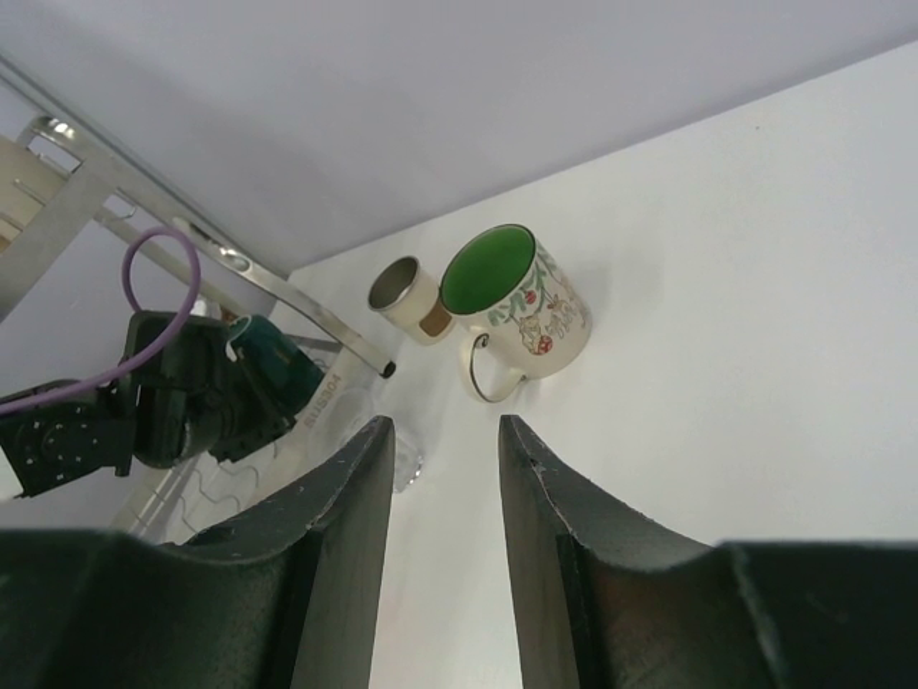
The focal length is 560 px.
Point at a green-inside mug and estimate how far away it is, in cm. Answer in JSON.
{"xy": [521, 315], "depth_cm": 47.1}
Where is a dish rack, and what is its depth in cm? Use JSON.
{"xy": [65, 178], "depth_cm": 49.0}
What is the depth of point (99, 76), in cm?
76.4
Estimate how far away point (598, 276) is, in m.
0.563
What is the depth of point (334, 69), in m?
0.675
